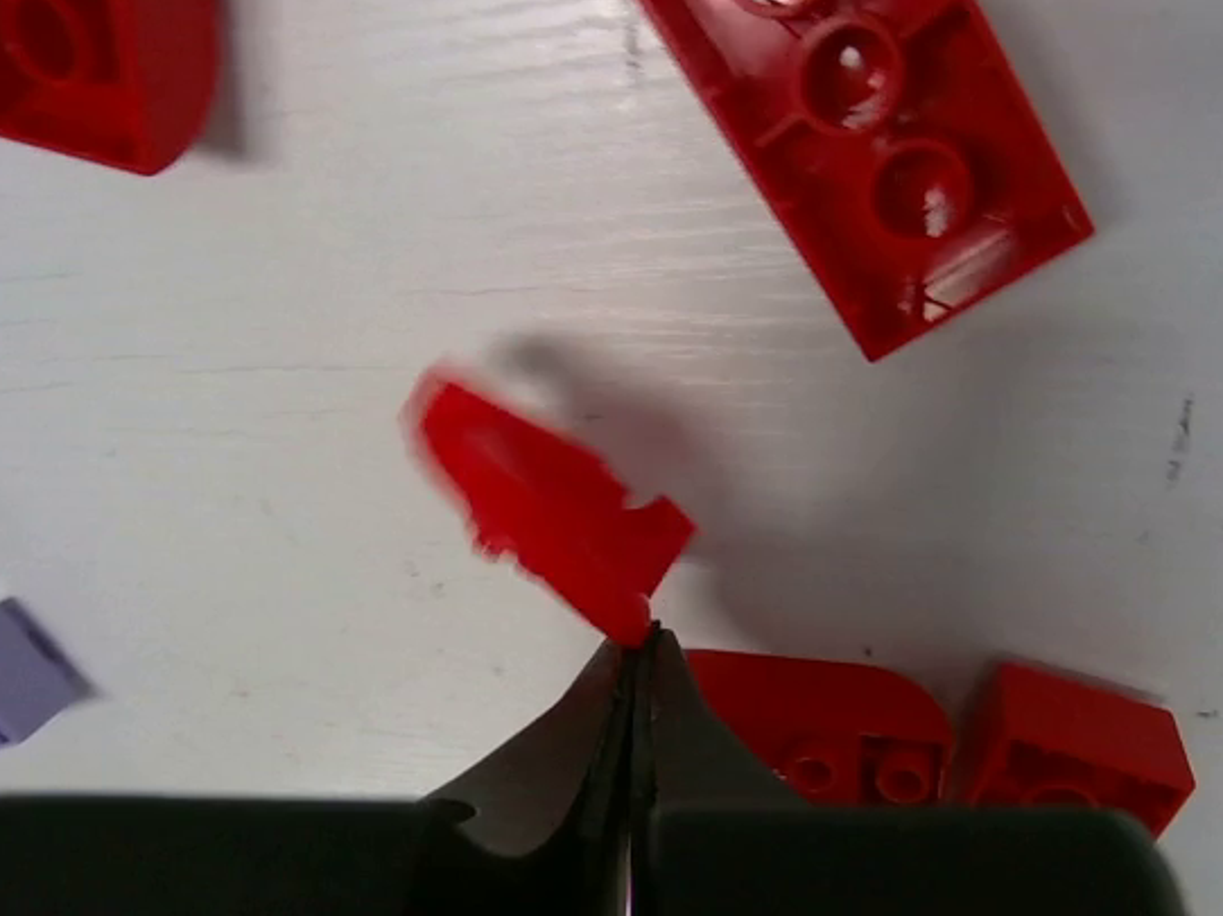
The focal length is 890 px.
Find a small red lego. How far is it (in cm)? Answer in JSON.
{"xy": [550, 503], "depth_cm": 13.1}
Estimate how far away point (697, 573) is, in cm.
17.2
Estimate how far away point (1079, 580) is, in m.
0.153
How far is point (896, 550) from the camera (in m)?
0.159
